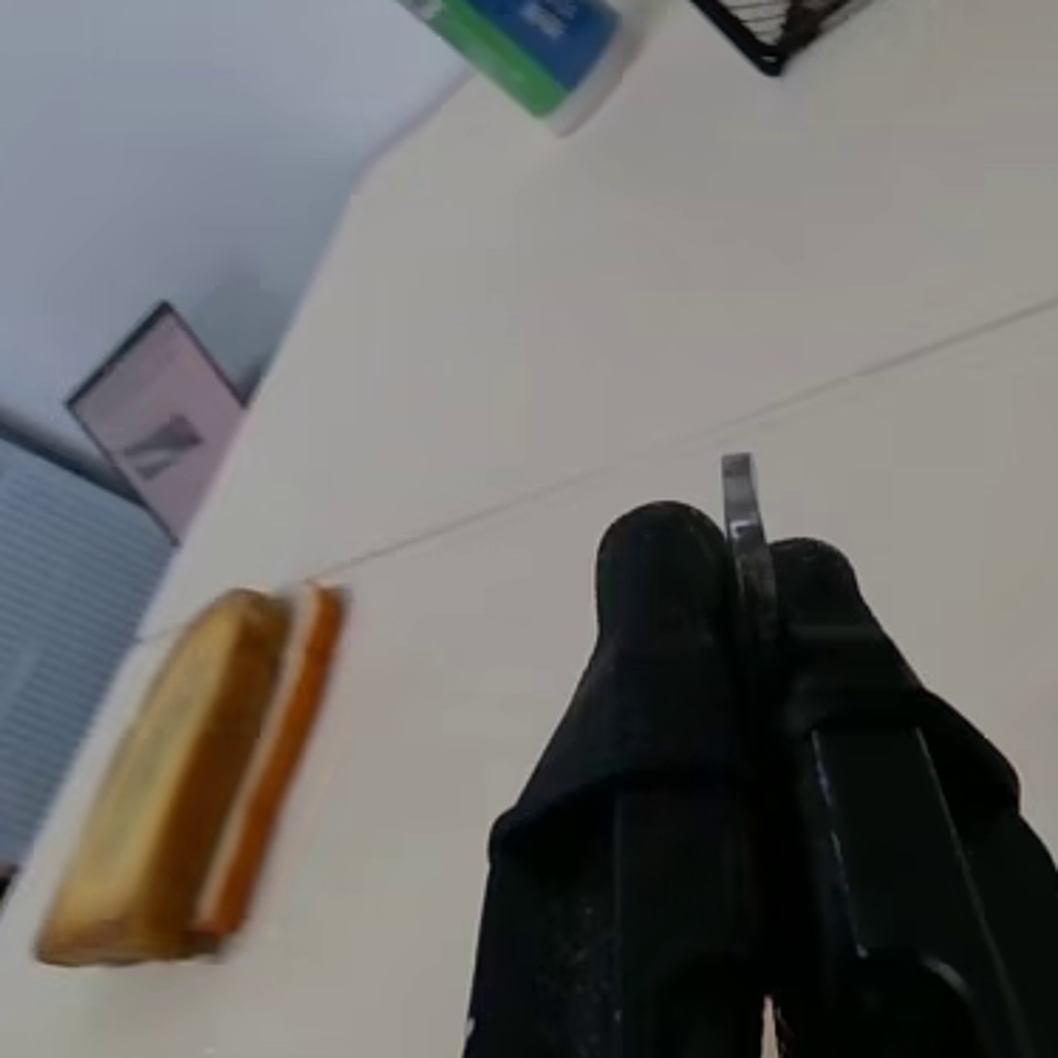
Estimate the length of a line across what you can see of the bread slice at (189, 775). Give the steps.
Real size ~ 14.0 cm
Opposite edges: (110, 964), (264, 599)
Size in the image = sqrt((264 - 110)**2 + (964 - 599)**2) = 396 px
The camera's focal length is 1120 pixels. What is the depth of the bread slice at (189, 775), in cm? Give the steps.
Depth = focal length * real size / size in the image = 1120 * 14.0 / 396 = 39.6 cm
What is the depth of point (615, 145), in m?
0.461
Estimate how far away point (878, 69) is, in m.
0.326
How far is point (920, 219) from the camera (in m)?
0.273
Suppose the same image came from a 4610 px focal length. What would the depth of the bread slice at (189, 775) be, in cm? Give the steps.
Depth = focal length * real size / size in the image = 4610 * 14.0 / 396 = 163.0 cm
